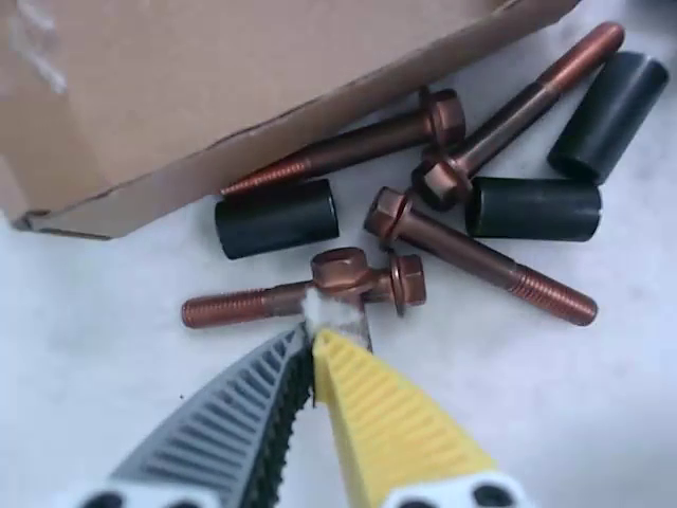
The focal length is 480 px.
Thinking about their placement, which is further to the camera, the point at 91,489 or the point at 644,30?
the point at 644,30

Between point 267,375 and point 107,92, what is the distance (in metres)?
0.114

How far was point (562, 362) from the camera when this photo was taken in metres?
0.160

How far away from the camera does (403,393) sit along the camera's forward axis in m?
0.104

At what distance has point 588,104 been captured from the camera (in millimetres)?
147

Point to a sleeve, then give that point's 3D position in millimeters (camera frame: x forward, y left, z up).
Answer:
(277, 217), at (146, 19, 12)

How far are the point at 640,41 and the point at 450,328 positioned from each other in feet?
0.374

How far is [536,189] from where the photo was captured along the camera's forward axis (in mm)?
144

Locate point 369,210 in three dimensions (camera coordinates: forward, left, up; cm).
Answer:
(15.3, -1.0, 1.5)

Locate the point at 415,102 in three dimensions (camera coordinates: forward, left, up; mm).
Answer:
(158, -25, 51)

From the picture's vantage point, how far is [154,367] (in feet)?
0.536

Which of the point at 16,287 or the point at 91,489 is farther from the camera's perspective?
the point at 16,287

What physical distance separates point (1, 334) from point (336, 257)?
12.1 centimetres

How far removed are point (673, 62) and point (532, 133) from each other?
2.07 inches

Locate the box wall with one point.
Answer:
(213, 74)

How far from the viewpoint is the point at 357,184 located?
161mm

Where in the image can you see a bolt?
[339,273]

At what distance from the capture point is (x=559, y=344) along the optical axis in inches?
6.31

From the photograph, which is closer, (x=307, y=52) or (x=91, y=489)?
(x=91, y=489)

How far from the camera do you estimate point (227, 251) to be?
0.148m
